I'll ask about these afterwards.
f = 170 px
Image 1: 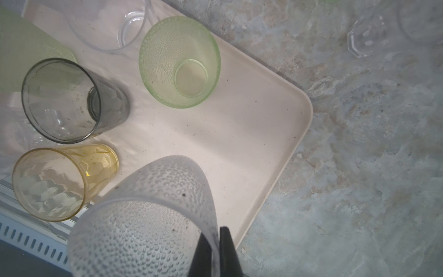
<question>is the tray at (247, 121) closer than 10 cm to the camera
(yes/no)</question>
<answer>no</answer>
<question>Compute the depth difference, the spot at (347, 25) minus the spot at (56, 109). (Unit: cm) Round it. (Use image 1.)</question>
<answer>6</answer>
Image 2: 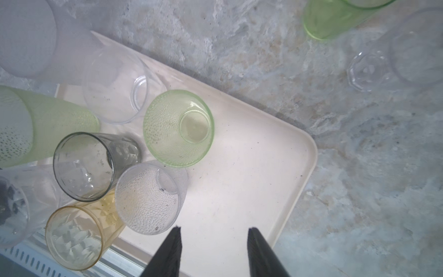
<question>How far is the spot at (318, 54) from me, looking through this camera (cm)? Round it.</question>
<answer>23</answer>
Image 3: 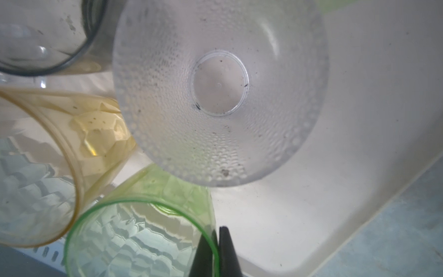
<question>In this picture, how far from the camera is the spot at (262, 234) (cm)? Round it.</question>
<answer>17</answer>
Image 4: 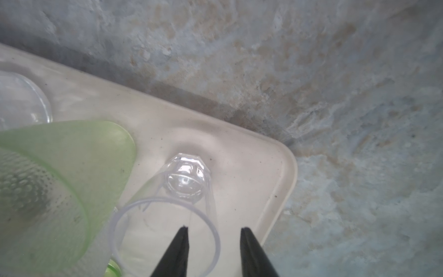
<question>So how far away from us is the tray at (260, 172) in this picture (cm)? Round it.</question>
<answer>16</answer>
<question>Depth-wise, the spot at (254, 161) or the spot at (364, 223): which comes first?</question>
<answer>spot at (254, 161)</answer>
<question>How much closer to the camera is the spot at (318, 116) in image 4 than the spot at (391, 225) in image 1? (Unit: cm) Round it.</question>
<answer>13</answer>
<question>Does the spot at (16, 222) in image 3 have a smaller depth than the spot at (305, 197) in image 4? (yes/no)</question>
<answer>yes</answer>
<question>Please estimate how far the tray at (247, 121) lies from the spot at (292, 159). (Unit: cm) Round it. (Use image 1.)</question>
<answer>9</answer>
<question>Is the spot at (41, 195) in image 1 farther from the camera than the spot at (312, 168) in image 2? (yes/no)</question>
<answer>no</answer>
